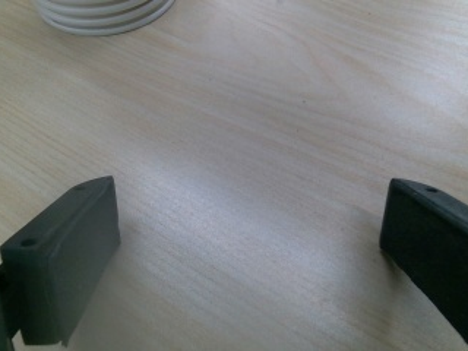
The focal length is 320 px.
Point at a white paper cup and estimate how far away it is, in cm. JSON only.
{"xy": [85, 18], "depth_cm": 14.0}
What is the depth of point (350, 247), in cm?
10.0
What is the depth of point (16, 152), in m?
0.117
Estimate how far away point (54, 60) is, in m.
0.139
